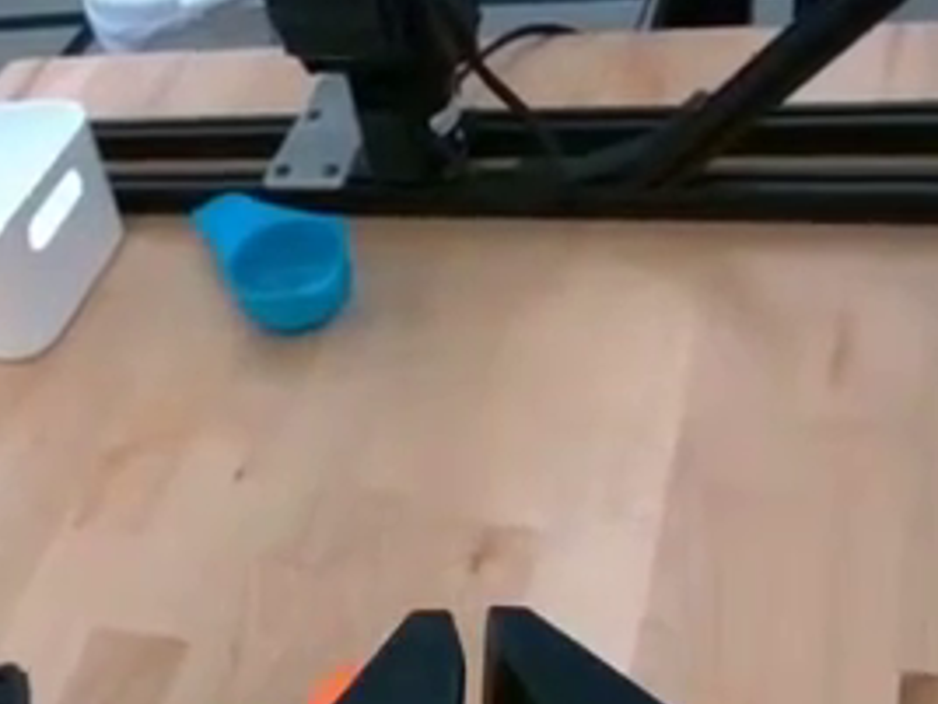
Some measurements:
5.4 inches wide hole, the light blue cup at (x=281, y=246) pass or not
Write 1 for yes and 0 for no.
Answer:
1
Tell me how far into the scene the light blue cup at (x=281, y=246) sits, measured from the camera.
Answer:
61.8 centimetres
